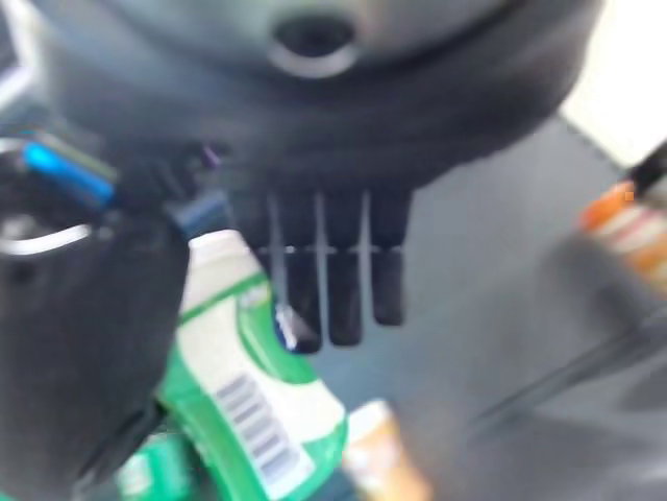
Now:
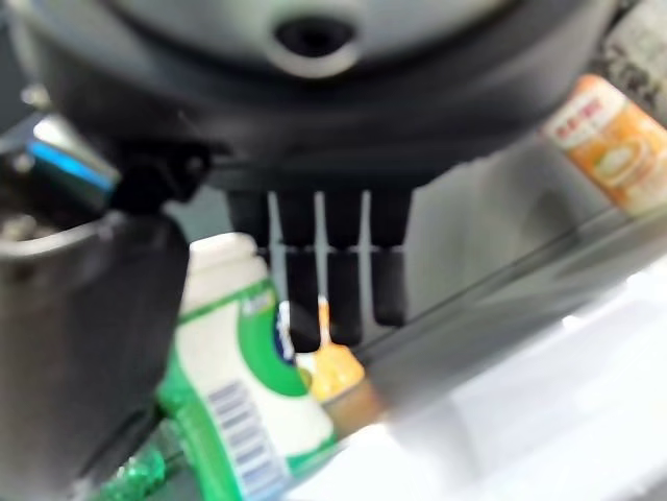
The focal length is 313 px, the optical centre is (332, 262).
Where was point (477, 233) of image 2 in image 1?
[536, 331]
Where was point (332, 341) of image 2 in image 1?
on the gripper
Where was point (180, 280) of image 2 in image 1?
on the gripper
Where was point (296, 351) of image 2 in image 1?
on the gripper
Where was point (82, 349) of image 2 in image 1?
on the gripper
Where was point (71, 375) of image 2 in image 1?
on the gripper
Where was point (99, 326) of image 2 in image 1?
on the gripper
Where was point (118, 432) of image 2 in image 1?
on the gripper
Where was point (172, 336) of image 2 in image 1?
on the gripper
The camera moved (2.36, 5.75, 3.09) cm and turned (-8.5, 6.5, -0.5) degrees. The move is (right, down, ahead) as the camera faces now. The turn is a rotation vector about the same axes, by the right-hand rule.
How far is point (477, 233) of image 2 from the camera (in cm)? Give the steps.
Match in image 1: (536, 331)
Lens distortion: small
Corrected for the turn = (536, 331) rotated by (8.5, -6.5, 0.5) degrees = (485, 282)
Parallax in y = 282 − 233 = 49 px
Pixels from centre = 282 − 262 = 20 px
Depth = (focal length × move down − pixels from centre × move ahead) ÷ parallax = (313 × 5.75 − 20 × 3.09) ÷ 49 = (1799.75 − 61.8) ÷ 49 = 1737.95 ÷ 49 = 35.5 cm
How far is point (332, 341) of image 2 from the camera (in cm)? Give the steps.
Match in image 1: it moves with the camera, so can't triangulate
Depth by eye ≈ 11.7 cm
